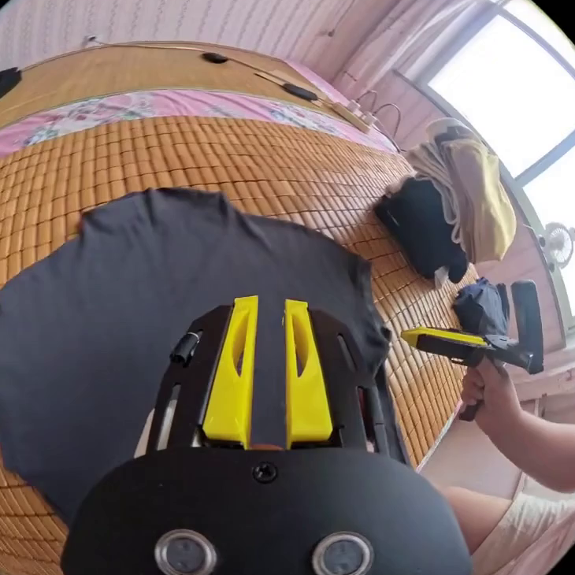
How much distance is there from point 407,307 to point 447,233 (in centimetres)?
19.7

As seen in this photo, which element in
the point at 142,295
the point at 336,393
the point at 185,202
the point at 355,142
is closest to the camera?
the point at 336,393

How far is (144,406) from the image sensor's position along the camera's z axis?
0.174 m

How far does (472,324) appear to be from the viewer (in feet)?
1.687

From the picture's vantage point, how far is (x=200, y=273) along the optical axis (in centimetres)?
26.4

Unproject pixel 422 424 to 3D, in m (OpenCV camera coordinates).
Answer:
(0.267, 0.262, 0.335)

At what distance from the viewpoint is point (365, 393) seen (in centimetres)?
7.2

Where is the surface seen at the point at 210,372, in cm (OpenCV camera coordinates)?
(-2.8, 3.1, 7.4)

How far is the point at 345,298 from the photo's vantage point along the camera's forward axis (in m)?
0.354

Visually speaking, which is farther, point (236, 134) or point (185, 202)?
point (236, 134)

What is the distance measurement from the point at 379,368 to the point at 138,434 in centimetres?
33.2

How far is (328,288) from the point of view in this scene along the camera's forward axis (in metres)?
0.348

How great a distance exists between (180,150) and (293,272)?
0.307 meters

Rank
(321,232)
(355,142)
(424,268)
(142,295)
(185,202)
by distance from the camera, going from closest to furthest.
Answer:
(142,295), (185,202), (321,232), (424,268), (355,142)

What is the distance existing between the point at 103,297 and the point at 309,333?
0.753 feet

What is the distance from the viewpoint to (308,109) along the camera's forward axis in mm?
700

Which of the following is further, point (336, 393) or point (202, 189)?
point (202, 189)

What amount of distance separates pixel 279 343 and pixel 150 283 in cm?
17.2

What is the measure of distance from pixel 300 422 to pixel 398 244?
565 millimetres

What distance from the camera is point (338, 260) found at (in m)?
0.383

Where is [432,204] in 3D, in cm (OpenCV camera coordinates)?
(32.6, -18.9, 42.2)

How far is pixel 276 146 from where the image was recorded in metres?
0.470

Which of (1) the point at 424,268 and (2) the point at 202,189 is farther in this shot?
(1) the point at 424,268
